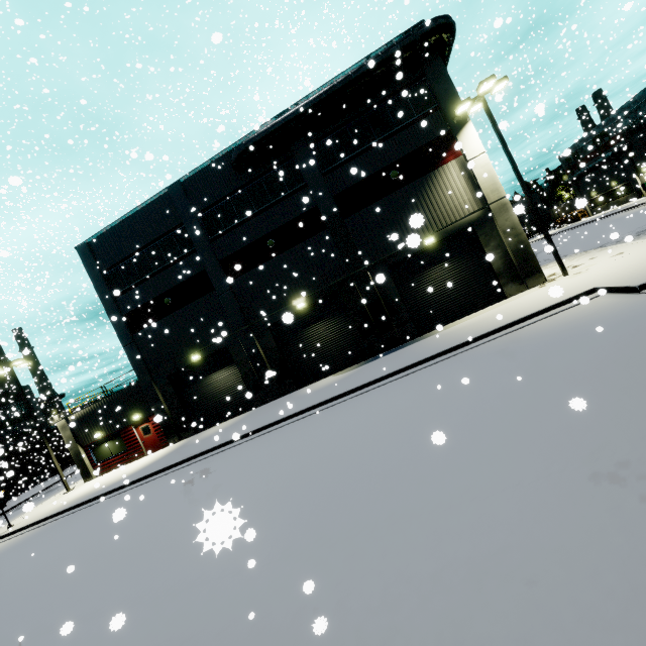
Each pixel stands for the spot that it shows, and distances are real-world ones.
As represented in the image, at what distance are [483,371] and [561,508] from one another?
582 centimetres

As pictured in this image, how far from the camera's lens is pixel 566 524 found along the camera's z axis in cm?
375

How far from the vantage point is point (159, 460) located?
1827 cm

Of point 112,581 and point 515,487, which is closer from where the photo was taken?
point 515,487

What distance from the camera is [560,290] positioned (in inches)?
138

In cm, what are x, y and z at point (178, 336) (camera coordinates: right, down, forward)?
(-956, 90, 2131)

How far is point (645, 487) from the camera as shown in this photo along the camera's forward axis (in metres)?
3.74

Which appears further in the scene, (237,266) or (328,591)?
(237,266)

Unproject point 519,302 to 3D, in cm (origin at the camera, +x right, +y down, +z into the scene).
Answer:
(912, -96, 1501)

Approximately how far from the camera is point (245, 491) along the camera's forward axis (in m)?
9.08

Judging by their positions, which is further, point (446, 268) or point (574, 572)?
point (446, 268)

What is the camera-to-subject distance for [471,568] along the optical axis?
3740 mm

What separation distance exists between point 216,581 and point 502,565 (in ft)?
15.7

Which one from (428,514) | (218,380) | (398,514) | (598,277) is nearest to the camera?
(428,514)

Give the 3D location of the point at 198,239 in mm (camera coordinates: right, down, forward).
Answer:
(-7779, -5197, 20156)

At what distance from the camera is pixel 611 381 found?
6.08m

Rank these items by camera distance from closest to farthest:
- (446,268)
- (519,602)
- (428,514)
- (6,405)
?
(519,602)
(428,514)
(446,268)
(6,405)

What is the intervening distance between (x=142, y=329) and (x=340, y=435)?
17.7 m

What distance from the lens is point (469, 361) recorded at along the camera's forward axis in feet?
35.9

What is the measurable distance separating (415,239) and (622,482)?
391cm

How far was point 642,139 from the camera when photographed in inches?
1484

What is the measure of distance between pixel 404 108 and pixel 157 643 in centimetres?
2189

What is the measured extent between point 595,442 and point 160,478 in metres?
16.5
